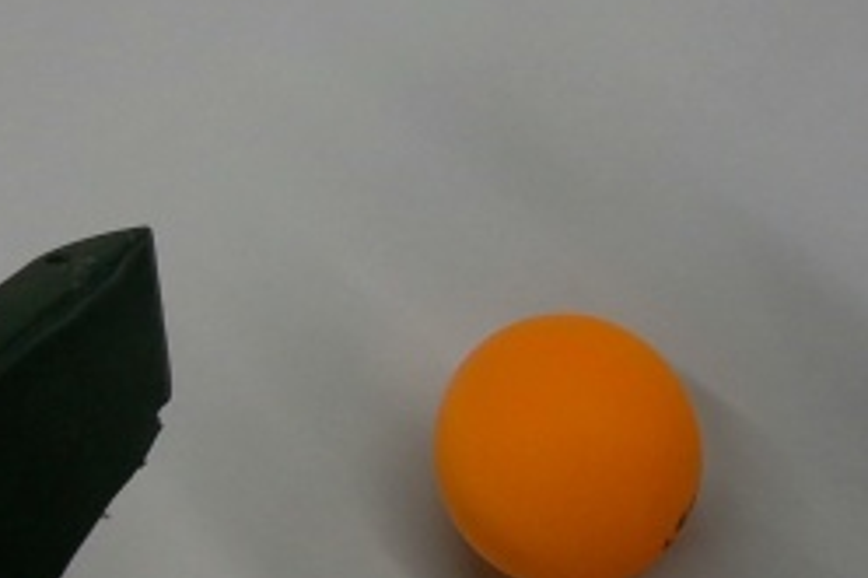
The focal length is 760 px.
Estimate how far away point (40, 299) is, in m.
0.070
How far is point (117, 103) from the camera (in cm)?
18.0
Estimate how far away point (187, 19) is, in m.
0.193
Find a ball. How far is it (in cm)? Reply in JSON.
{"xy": [568, 453], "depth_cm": 10.1}
